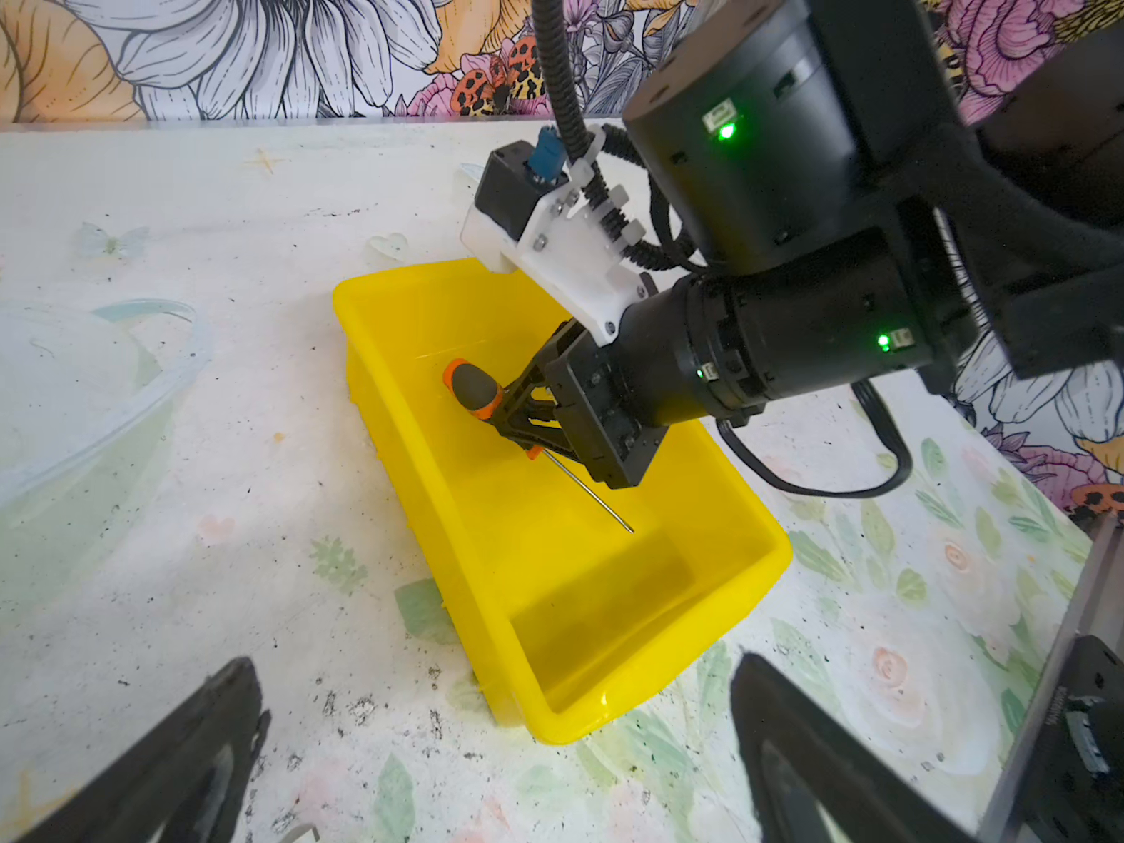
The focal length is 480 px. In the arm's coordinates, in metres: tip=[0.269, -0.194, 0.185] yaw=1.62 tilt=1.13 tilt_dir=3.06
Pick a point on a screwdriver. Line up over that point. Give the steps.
Screwdriver: pixel (472, 390)
Where the gripper would land: (400, 760)
Gap right in the image ≈ 0.022 m
Gap up in the image ≈ 0.191 m
Image right, in the arm's axes = (cos(yaw), sin(yaw)) = (cos(1.62), sin(1.62)) = (-0.049, 0.999)
Image up, in the arm's axes = (-sin(yaw), cos(yaw)) = (-0.999, -0.049)
Move = gap right × image right + gap up × image up = 0.022 × (-0.049, 0.999) + 0.191 × (-0.999, -0.049) = (-0.192, 0.013) m
Goal = tip + move = (0.269, -0.194) + (-0.192, 0.013) = (0.077, -0.181) m
Length of the move = √((-0.192)² + 0.013²) = 0.192 m
Already lined up (within 0.02 m)? 0.192 ≥ 0.02, so no
